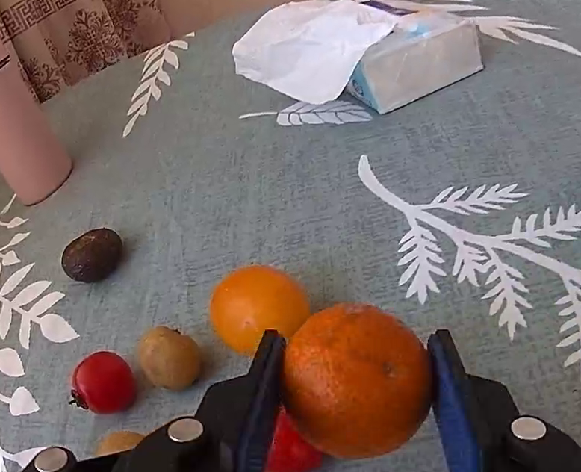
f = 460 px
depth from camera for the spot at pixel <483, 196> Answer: 21.3 centimetres
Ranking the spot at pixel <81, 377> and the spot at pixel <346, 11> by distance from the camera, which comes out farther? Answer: the spot at pixel <346, 11>
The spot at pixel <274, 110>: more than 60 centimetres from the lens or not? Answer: no
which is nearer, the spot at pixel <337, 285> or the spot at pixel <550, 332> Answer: the spot at pixel <550, 332>
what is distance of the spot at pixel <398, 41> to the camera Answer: 26.8 centimetres
